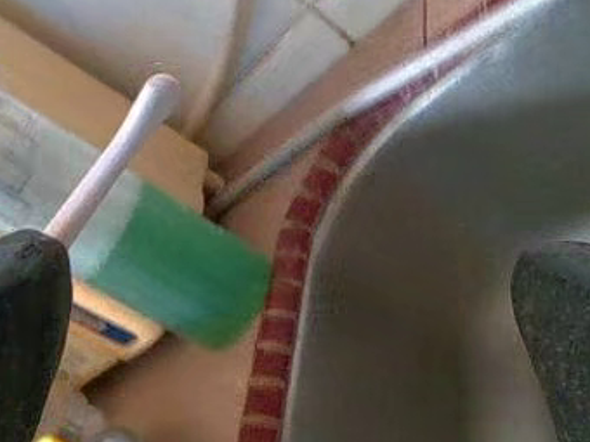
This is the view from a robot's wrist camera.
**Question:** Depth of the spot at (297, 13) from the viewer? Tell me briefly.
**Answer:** Estimated at 417 millimeters.

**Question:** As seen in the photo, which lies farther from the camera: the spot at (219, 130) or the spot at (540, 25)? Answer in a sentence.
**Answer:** It would be the spot at (219, 130).

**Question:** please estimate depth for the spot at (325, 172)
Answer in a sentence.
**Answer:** The spot at (325, 172) sits about 381 millimeters away.

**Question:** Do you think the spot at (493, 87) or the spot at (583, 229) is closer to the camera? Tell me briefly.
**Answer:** Going with the spot at (493, 87).

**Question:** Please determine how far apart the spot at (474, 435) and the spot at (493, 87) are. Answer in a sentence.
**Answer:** It comes to 178 millimeters.

